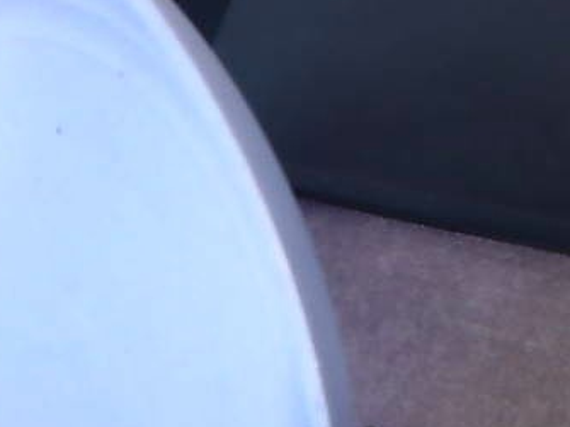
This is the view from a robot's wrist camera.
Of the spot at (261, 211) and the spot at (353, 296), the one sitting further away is the spot at (353, 296).
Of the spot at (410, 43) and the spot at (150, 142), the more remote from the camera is the spot at (410, 43).
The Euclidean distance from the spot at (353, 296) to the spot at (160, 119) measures 19.3 centimeters.
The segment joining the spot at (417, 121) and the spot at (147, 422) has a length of 21.3 centimeters.
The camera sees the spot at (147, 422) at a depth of 15.2 centimeters.
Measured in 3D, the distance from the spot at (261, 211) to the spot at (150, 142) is 5.1 centimeters.
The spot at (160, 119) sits 13.6 centimeters from the camera.
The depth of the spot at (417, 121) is 33.0 centimeters.
